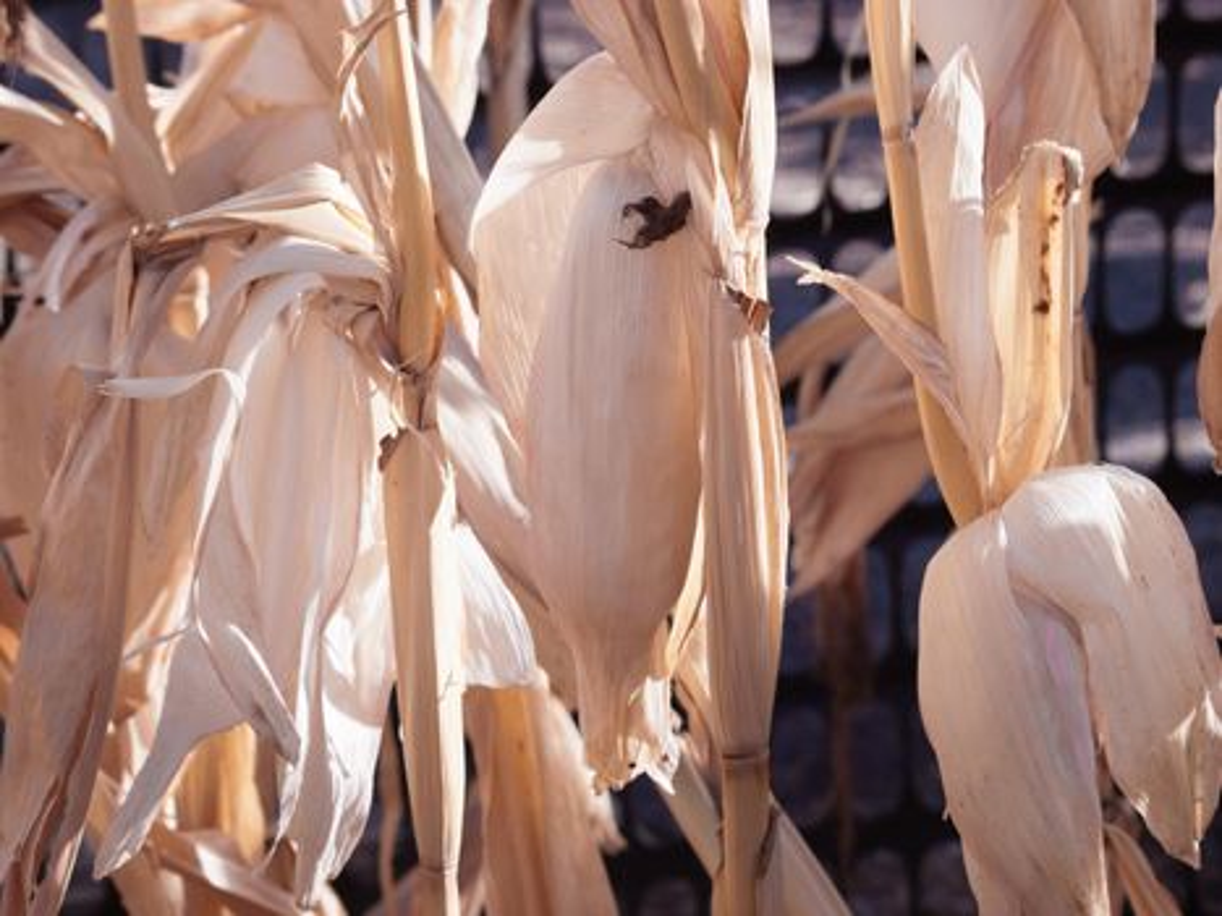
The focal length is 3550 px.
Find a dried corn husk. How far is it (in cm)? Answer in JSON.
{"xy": [584, 386], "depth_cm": 116.6}
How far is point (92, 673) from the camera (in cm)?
126.1
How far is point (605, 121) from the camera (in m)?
1.21
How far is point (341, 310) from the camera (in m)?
1.25
